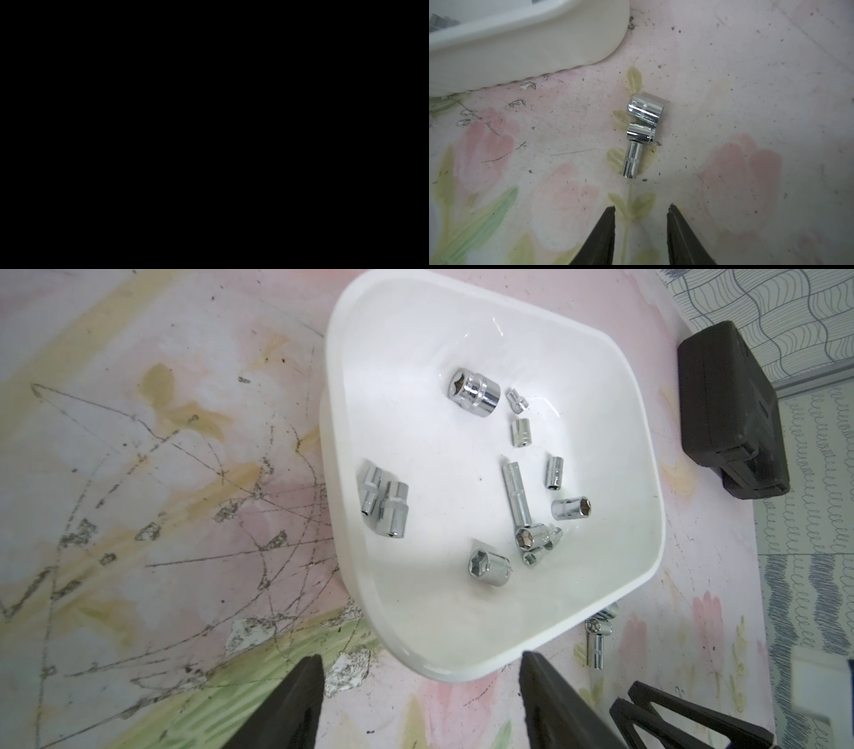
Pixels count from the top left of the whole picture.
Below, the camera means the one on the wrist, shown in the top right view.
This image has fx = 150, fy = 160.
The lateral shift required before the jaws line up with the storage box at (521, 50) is 7.4 centimetres left.
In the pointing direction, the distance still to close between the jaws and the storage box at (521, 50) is 3.9 centimetres.
